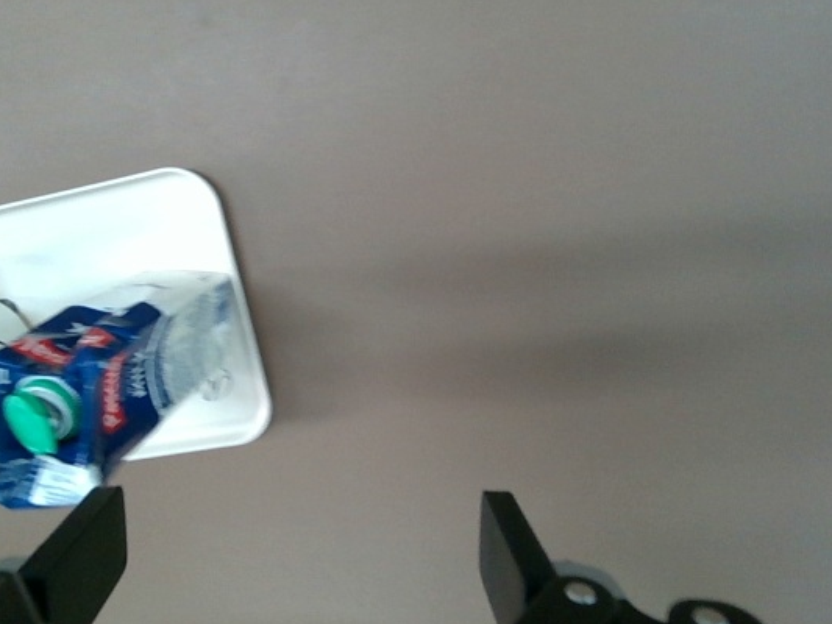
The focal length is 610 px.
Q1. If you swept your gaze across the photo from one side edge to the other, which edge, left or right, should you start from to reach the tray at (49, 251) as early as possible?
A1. left

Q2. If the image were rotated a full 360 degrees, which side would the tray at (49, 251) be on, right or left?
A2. left

